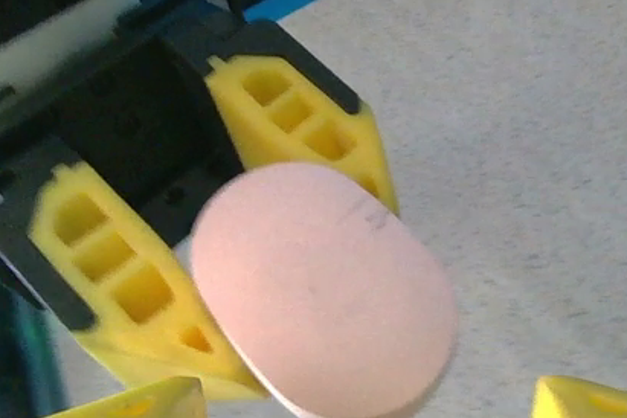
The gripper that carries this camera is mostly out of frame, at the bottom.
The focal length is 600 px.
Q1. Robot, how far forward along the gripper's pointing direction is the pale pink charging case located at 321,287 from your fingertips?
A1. About 24 mm

